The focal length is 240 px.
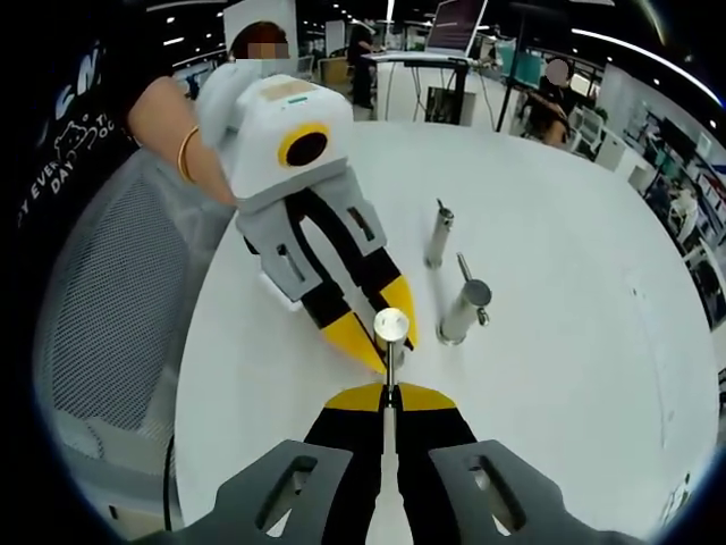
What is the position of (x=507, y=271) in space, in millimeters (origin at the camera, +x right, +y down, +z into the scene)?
(135, -5, 225)

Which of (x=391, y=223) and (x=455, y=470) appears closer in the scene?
(x=455, y=470)

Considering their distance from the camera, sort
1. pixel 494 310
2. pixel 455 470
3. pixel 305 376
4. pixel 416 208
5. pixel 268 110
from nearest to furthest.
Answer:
1. pixel 455 470
2. pixel 268 110
3. pixel 305 376
4. pixel 494 310
5. pixel 416 208

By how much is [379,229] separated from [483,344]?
127 mm

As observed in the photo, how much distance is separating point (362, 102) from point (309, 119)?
3760mm

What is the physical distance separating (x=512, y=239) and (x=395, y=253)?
0.476 feet

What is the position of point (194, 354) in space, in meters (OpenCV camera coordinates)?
(-0.173, 0.073, 0.169)

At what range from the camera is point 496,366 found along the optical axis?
0.560ft

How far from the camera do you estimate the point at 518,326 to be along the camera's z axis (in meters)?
0.19

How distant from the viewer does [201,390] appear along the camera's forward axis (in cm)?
15.1

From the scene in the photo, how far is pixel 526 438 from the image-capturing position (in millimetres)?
132

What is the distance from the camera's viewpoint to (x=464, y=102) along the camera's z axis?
1537 millimetres

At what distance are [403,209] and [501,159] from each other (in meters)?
0.27

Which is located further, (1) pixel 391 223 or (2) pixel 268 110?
(1) pixel 391 223

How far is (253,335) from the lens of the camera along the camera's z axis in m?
0.18

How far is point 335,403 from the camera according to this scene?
8.5cm

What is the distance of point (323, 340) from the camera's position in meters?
0.18

